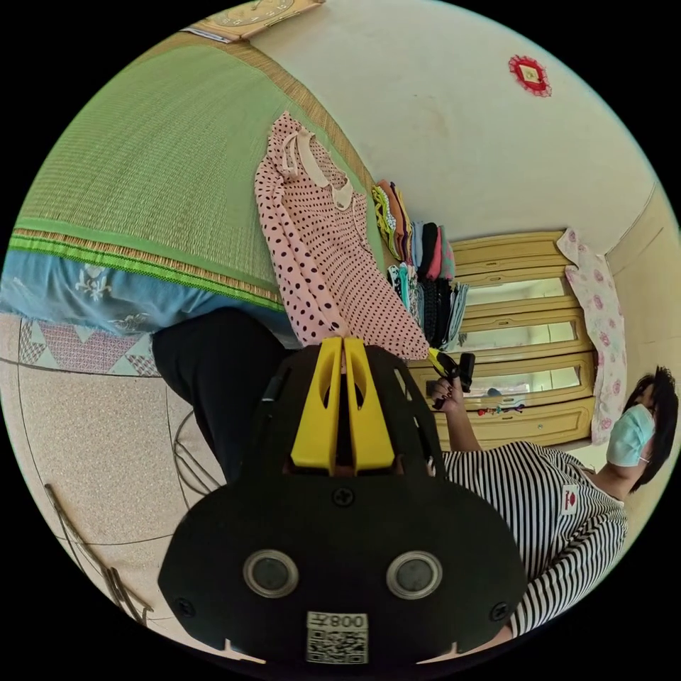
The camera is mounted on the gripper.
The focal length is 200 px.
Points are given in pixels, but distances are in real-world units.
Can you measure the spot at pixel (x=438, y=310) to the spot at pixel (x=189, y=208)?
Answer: 126.4 cm
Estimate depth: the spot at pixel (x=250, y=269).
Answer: 28.5 cm
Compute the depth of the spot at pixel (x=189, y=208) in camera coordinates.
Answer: 18.8 cm
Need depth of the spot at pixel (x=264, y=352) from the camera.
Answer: 28.3 cm
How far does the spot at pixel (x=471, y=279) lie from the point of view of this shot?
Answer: 142.9 cm
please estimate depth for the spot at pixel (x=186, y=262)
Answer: 19.3 cm
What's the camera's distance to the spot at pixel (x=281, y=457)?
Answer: 6.2 cm
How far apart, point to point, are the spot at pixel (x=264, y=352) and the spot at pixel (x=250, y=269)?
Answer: 13.4 cm
